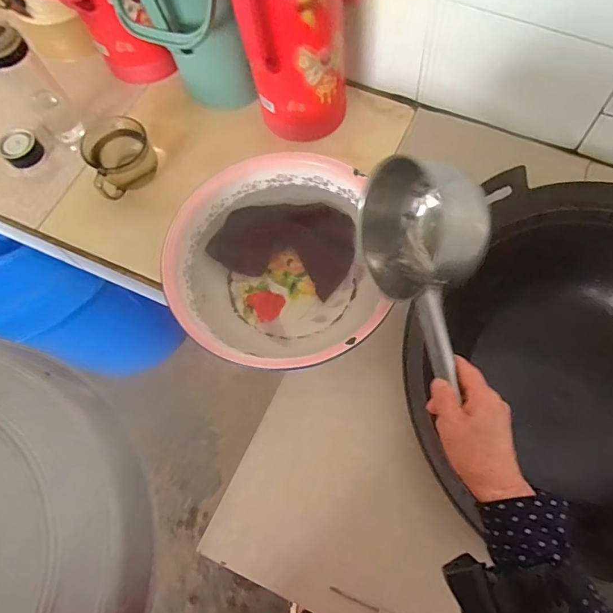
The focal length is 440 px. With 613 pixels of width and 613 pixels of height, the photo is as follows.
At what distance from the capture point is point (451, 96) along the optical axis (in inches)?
31.59

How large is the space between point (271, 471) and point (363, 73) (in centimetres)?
67.5

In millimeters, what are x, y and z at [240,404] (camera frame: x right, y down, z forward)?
(-194, 297, 1351)

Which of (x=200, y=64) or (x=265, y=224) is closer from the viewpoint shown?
(x=265, y=224)

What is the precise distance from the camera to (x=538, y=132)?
2.534ft

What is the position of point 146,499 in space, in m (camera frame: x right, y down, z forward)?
(-0.185, 0.227, 0.532)

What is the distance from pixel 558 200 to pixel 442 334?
0.406 meters

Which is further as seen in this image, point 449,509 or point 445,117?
point 445,117

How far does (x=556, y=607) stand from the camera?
0.300m

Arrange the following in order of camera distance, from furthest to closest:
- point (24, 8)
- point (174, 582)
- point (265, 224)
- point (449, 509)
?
1. point (174, 582)
2. point (24, 8)
3. point (265, 224)
4. point (449, 509)

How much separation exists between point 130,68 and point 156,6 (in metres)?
0.254

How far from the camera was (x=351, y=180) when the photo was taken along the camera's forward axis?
0.672 m

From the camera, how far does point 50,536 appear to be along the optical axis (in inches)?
18.11

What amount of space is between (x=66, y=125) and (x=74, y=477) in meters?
0.669

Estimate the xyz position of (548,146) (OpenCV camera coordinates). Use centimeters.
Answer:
(43.9, -28.9, 77.5)

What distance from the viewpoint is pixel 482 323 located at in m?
0.759

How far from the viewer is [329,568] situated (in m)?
0.572

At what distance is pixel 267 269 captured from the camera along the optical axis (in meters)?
0.701

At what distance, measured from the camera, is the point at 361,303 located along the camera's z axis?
674 millimetres

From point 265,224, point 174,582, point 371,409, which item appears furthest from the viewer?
point 174,582

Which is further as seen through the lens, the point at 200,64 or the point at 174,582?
the point at 174,582

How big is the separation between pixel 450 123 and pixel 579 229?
0.303m

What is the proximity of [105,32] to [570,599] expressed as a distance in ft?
3.439
